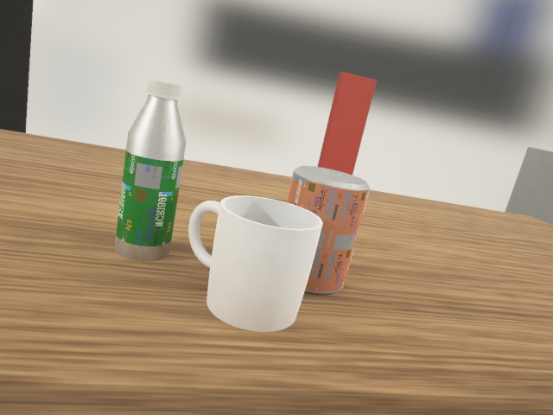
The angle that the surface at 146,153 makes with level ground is 90°.
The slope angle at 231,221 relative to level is 90°.
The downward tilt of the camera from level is 15°.
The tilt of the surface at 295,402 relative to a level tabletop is 90°.
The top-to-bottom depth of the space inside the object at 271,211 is 8.1 centimetres.
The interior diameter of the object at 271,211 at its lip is 7.6 centimetres.
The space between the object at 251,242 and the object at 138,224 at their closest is 2.7 centimetres.
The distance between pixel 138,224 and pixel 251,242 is 13.7 centimetres.
